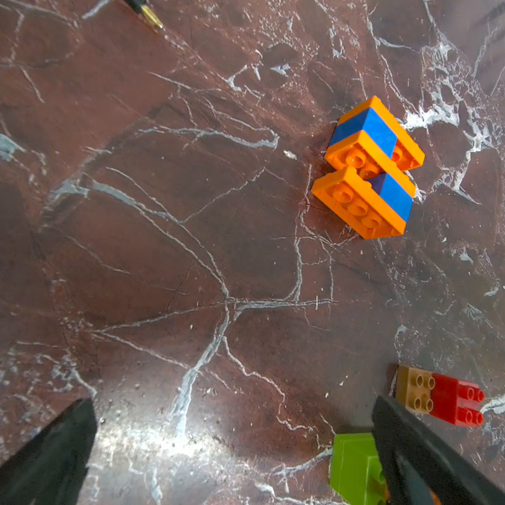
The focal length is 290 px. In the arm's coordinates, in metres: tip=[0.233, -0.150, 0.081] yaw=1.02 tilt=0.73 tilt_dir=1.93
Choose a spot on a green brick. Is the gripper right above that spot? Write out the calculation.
Green brick: at (354, 467)
Going straight down, the gripper lands at: (170, 357)
Offset right in the picture ≈ 0.115 m
Offset up in the picture ≈ -0.075 m
Picture right, in the arm's axes = (cos(yaw), sin(yaw)) = (cos(1.02), sin(1.02)) = (0.523, 0.852)
Picture up, in the arm's axes = (-sin(yaw), cos(yaw)) = (-0.852, 0.523)
Move = offset right × picture right + offset up × picture up = 0.115 × (0.523, 0.852) + (-0.075) × (-0.852, 0.523) = (0.124, 0.059) m
New position = tip + move = (0.233, -0.150) + (0.124, 0.059) = (0.357, -0.091) m
Distance to move = √(0.124² + 0.059²) = 0.137 m
Lined up (within 0.02 m)? 0.137 ≥ 0.02, so no
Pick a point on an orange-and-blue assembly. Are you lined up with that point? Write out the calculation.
Orange-and-blue assembly: at (369, 169)
Going straight down, the gripper lands at: (170, 357)
Offset right in the picture ≈ 0.138 m
Offset up in the picture ≈ 0.112 m
Picture right, in the arm's axes = (cos(yaw), sin(yaw)) = (cos(1.02), sin(1.02)) = (0.523, 0.852)
Picture up, in the arm's axes = (-sin(yaw), cos(yaw)) = (-0.852, 0.523)
Move = offset right × picture right + offset up × picture up = 0.138 × (0.523, 0.852) + 0.112 × (-0.852, 0.523) = (-0.023, 0.176) m
New position = tip + move = (0.233, -0.150) + (-0.023, 0.176) = (0.210, 0.026) m
Distance to move = √((-0.023)² + 0.176²) = 0.177 m
Lined up (within 0.02 m)? 0.177 ≥ 0.02, so no
